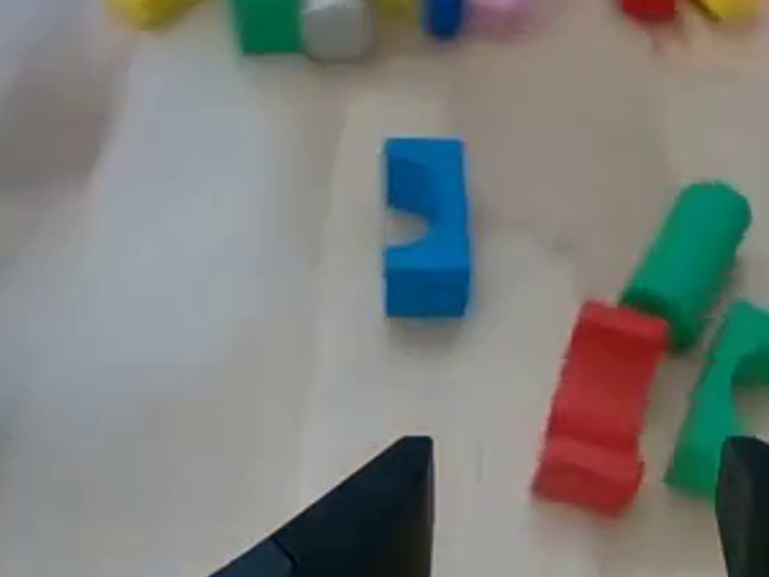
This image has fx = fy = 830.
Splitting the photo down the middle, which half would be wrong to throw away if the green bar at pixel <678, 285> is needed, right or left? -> right
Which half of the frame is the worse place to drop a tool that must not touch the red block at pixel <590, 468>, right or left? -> right
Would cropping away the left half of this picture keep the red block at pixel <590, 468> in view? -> yes
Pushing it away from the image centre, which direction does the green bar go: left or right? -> right
